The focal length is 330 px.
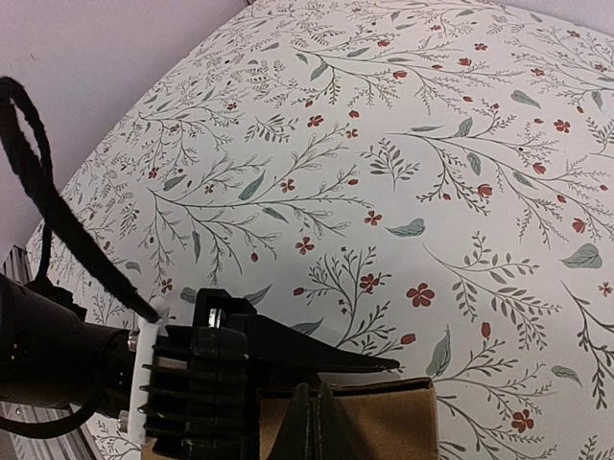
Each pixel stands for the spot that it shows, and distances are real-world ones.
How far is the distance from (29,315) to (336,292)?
0.592ft

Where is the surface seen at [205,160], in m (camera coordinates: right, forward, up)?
(-0.112, 0.340, 0.074)

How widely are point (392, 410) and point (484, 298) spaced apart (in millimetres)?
117

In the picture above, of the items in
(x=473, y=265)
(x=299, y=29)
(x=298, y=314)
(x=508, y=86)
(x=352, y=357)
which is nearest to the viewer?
(x=352, y=357)

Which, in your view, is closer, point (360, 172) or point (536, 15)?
point (360, 172)

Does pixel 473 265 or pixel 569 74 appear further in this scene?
pixel 569 74

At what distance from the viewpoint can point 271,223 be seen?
26.7 cm

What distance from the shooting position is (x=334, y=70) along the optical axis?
0.348 m

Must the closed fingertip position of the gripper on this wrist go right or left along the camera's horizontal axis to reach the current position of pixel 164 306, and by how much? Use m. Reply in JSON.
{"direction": "left", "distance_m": 0.124}

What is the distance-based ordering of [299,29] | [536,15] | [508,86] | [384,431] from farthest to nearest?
[299,29] → [536,15] → [508,86] → [384,431]

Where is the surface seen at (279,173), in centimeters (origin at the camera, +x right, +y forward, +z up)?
(-2.6, 29.1, 4.9)

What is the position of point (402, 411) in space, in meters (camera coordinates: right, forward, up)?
(0.033, 0.100, -0.065)

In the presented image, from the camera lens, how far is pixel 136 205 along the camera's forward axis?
347mm

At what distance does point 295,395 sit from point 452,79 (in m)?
0.316

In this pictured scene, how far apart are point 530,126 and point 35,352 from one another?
0.353 metres

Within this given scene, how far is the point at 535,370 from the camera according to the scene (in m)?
0.149

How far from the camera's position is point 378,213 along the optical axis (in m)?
0.238

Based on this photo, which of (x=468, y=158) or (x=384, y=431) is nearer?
(x=384, y=431)

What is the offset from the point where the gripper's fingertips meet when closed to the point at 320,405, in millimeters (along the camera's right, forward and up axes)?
(2, -17, 6)

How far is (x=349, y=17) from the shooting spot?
0.411m

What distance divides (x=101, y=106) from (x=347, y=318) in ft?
1.904

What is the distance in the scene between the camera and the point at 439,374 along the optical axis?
0.559 ft

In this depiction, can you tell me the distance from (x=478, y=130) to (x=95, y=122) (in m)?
0.612

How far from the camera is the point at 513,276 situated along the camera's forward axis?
0.595 ft

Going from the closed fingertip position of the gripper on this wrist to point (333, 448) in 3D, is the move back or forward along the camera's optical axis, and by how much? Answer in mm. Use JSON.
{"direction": "back", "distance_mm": 34}

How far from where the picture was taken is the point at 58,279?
344mm

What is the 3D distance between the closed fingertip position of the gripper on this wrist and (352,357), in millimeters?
67
